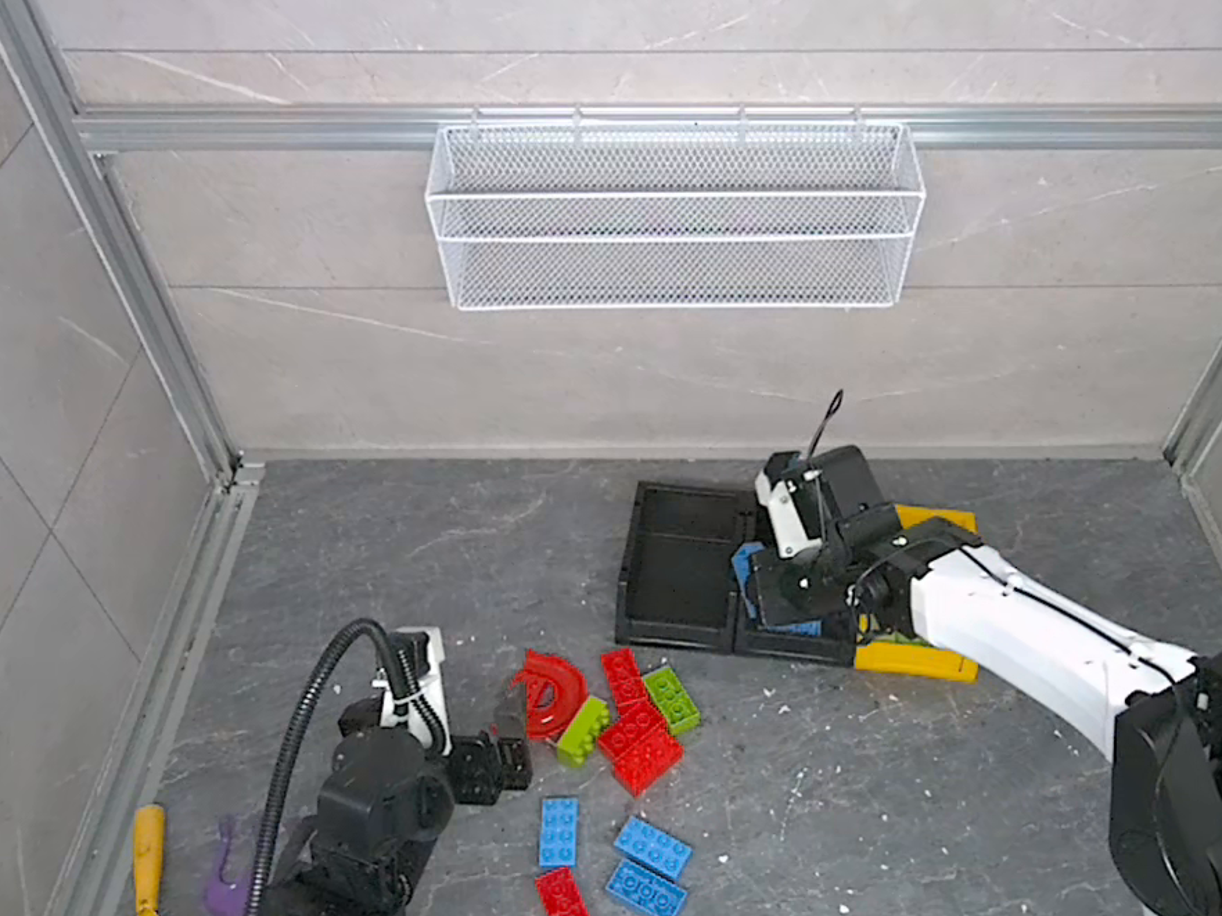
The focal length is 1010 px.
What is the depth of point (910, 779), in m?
0.965
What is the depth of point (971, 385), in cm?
119.4
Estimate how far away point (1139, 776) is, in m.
0.521
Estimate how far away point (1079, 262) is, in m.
1.064
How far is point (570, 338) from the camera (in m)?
1.137
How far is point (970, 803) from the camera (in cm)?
94.6
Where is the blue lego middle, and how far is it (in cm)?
(638, 840), 90.5 cm
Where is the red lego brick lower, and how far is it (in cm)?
(567, 909), 86.5 cm
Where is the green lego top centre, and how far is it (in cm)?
(680, 712), 99.1 cm
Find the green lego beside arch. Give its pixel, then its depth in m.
(589, 722), 0.969 m
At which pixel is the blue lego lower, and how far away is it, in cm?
(654, 894), 87.0 cm
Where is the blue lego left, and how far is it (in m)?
(561, 819), 0.918 m
